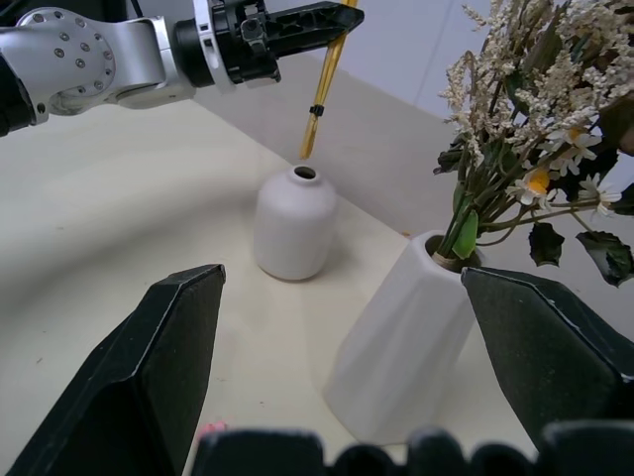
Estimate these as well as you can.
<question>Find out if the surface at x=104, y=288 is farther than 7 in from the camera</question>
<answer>Yep.</answer>
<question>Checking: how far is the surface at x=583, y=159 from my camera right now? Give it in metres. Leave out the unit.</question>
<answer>0.158</answer>
